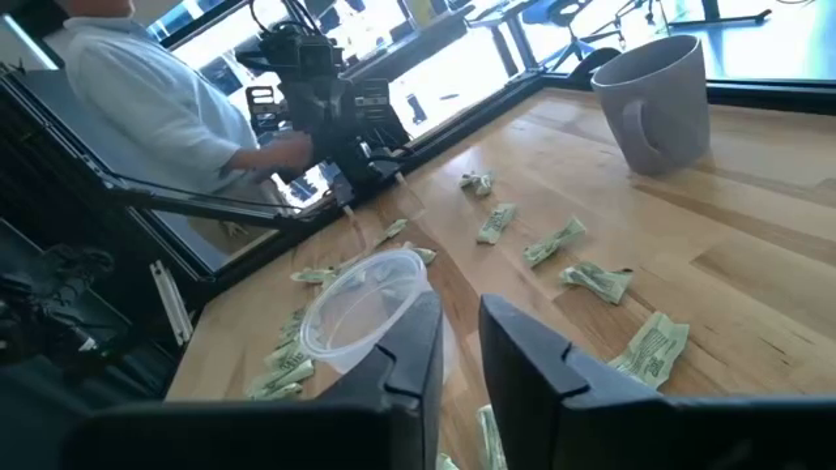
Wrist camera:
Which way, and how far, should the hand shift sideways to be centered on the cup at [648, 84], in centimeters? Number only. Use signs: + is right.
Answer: 16.9
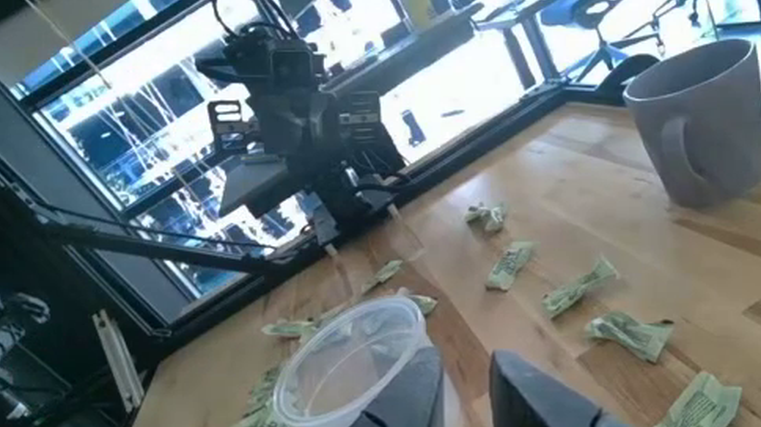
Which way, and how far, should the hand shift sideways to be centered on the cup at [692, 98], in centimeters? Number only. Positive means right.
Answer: 16.9
